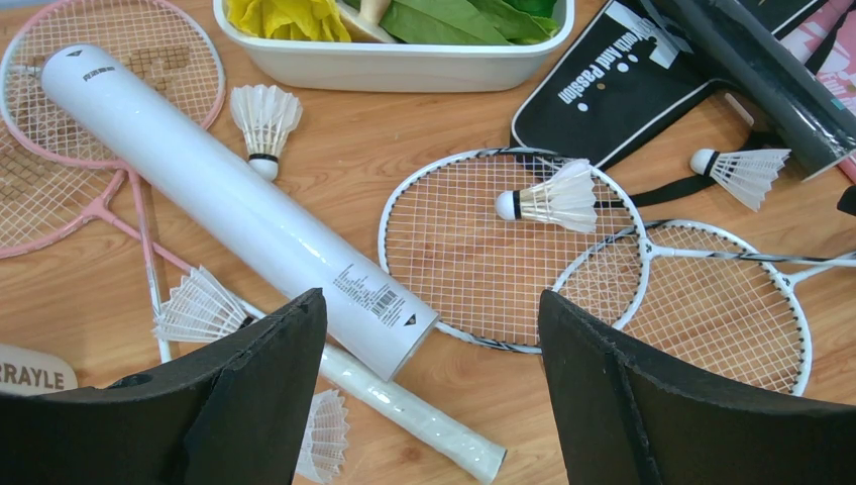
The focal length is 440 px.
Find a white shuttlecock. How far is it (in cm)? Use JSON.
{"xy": [265, 106], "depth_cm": 40.0}
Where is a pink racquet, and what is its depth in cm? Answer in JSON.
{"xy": [143, 30], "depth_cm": 48.2}
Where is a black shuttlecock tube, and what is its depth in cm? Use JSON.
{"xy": [715, 29], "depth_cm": 46.7}
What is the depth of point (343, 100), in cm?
47.2
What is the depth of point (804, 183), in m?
0.47
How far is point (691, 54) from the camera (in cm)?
50.2
